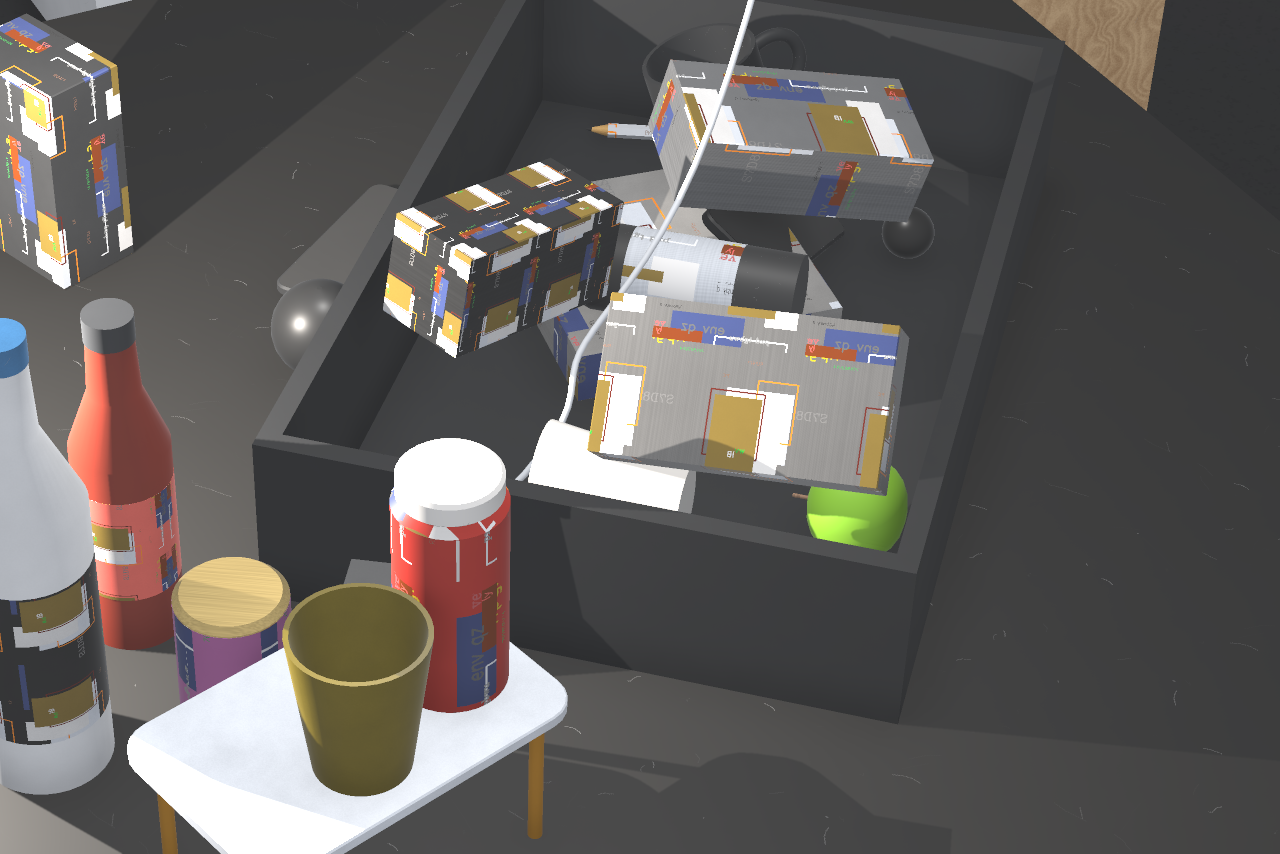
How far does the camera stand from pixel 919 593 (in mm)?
1753

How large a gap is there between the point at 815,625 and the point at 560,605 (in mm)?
156

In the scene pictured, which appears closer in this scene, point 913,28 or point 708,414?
point 708,414

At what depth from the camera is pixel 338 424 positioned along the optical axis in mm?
1895

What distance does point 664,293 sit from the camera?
1970 millimetres

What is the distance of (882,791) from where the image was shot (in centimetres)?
173.5

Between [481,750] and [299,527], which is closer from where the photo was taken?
[481,750]

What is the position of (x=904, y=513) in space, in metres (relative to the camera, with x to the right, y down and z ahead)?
(0.165, 0.054, 1.862)

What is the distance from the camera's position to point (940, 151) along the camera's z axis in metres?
2.225

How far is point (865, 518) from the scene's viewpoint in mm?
1842

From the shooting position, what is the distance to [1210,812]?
173.1cm

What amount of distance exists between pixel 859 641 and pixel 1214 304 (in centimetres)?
51.1

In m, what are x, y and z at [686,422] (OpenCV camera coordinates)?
(0.028, -0.003, 1.791)

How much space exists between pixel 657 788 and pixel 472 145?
1.851 ft

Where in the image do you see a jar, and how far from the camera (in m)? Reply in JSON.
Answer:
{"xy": [456, 565], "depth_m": 1.552}

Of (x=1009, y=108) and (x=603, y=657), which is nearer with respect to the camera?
(x=603, y=657)

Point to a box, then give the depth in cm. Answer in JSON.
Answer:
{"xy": [791, 142], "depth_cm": 202.2}

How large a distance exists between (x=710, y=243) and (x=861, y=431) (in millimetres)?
258

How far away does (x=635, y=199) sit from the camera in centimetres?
212.0
